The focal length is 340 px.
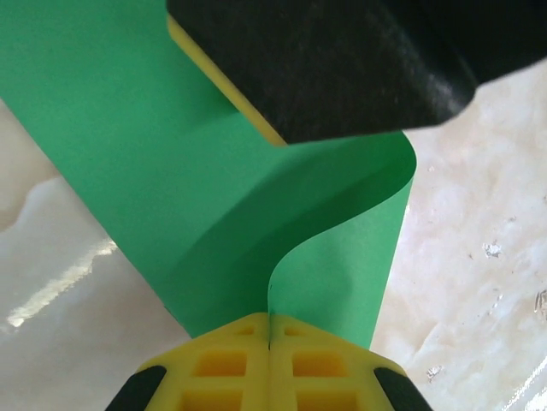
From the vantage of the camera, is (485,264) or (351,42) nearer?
(351,42)

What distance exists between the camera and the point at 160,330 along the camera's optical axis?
0.350 ft

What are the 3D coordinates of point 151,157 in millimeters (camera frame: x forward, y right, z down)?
(101, -35, -15)

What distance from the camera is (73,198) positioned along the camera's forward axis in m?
0.10

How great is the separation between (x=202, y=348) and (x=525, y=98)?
6.11 inches

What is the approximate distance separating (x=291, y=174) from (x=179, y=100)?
0.04 m

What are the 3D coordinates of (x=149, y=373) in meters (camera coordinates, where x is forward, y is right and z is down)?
(0.062, -0.022, 0.030)

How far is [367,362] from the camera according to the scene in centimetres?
6.6

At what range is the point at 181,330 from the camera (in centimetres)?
10.8

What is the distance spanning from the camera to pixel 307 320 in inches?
4.10

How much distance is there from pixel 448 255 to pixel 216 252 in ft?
0.30

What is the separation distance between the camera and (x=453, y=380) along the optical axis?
0.14 metres

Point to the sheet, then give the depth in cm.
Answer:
(172, 154), 10.2 cm

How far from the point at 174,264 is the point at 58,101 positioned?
5.7 centimetres

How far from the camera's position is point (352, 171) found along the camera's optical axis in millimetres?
118

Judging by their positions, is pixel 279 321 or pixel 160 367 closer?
pixel 160 367

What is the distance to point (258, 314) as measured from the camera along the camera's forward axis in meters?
0.09

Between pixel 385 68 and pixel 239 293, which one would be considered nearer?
pixel 385 68
